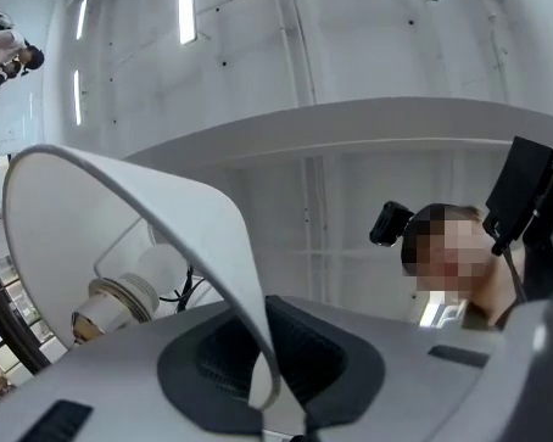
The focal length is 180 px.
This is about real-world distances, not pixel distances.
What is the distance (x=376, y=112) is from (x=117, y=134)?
4.587m

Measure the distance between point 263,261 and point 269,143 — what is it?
2.254 m

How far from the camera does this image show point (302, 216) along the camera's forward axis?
244.4cm

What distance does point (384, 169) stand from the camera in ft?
6.724

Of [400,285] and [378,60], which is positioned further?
[400,285]

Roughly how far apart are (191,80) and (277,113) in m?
2.443

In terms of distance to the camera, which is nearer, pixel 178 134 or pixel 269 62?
pixel 269 62

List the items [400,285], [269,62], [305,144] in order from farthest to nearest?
[400,285] > [269,62] > [305,144]

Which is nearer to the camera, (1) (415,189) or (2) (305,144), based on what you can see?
(2) (305,144)

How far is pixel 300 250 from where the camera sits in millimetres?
2644

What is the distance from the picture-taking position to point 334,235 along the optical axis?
7.872 ft

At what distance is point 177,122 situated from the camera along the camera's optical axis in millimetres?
2510

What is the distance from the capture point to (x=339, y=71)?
5.707ft

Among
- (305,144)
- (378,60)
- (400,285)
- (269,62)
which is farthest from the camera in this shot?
(400,285)

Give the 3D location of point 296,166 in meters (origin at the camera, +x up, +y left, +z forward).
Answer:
(0.689, -0.261, 2.262)

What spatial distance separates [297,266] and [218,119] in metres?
2.470

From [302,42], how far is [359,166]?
1681mm

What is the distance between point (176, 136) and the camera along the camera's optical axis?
2.604 meters

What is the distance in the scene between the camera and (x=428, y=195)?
198.1 centimetres

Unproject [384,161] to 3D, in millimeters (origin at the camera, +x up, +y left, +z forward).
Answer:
(696, -1312, 2020)

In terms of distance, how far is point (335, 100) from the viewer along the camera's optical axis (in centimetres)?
188.5

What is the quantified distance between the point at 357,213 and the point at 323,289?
1.256 meters

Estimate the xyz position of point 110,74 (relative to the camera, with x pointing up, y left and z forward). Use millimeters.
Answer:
(3206, 3601, 2361)
